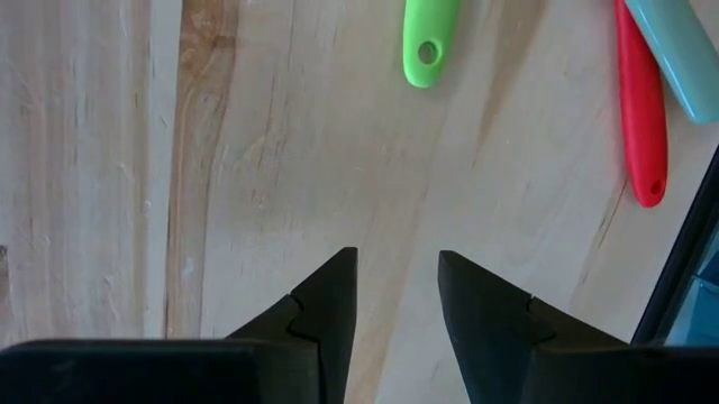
Guess how far the green handle at [427, 45] is from the lens. Answer in a sentence.

In this image, the depth of the green handle at [427, 45] is roughly 4.5 inches.

Which is the more faraway one, the surface at [121, 36] or the surface at [328, 355]? Answer in a sentence.

Out of the surface at [121, 36] and the surface at [328, 355], the one further from the camera is the surface at [121, 36].

From the camera's point of view, how much farther is the red handle at [642, 112] than the surface at [342, 108]? Answer in a sentence.

From the camera, the red handle at [642, 112] is more distant than the surface at [342, 108] by 0.8 inches.

Work out how far the surface at [218, 134] is from the camera's viewpoint. Answer in a sentence.

The camera sees the surface at [218, 134] at a depth of 4.5 inches.

